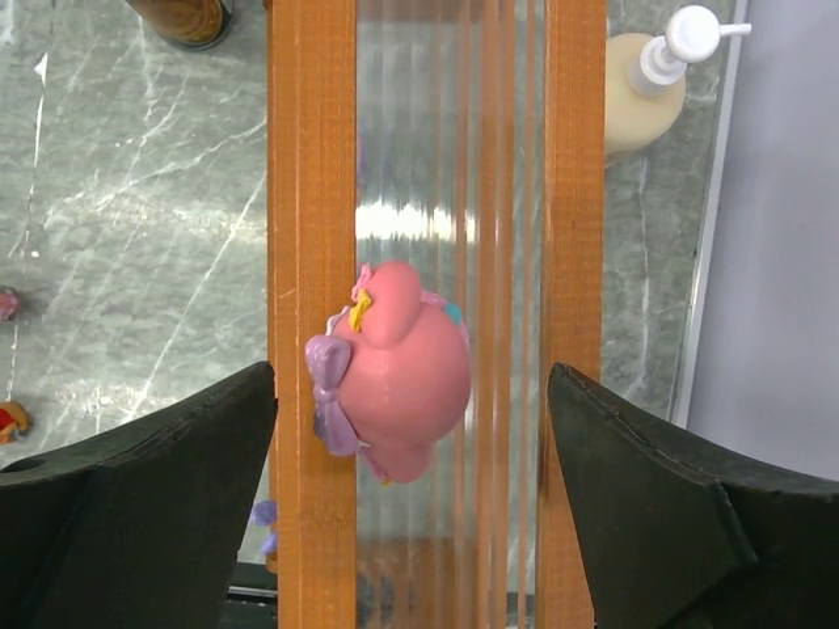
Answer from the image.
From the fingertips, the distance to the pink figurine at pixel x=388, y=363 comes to 27 millimetres.
